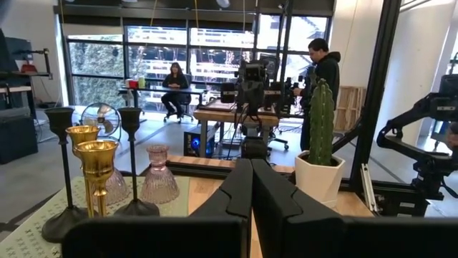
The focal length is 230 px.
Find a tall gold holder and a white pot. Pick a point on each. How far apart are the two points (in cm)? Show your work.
Tall gold holder: pixel (96, 150), depth ≈ 20.1 cm
White pot: pixel (318, 178), depth ≈ 68.2 cm
Offset across the image ≈ 39.7 cm
Depth offset = 68.2 − 20.1 = 48.1 cm
Straight-line distance = √(offset across the image² + depth offset²) = √(39.7² + 48.1²) = 62.4 cm
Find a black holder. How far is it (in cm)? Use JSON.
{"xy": [59, 224], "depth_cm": 31.8}
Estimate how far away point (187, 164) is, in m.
0.93
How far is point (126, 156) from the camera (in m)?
3.19
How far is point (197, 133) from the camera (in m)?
2.79
